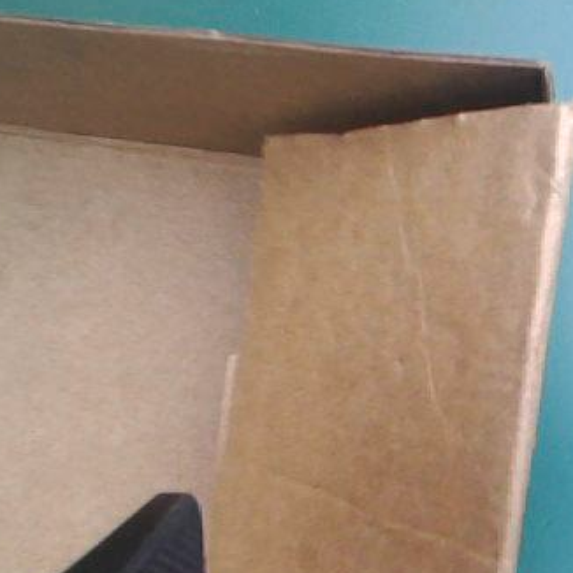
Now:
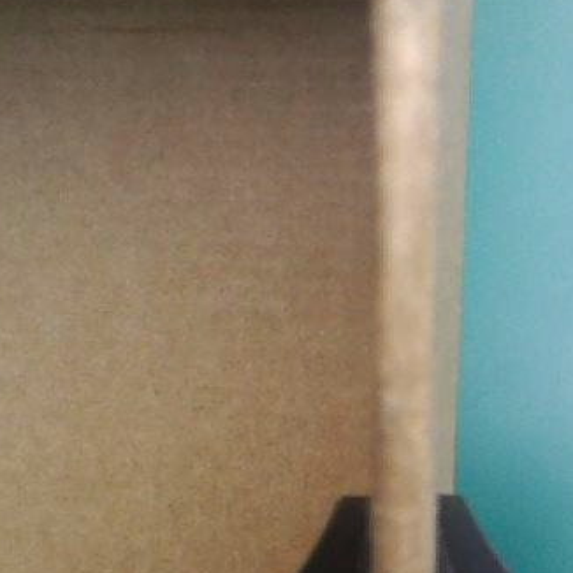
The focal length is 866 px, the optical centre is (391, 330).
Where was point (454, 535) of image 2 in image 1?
on the gripper
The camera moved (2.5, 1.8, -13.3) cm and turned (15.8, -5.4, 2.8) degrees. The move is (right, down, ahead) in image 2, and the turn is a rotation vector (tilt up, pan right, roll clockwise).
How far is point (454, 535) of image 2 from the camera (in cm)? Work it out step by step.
Same point in image 1: it moves with the camera, so can't triangulate
Estimated depth ≈ 10.5 cm
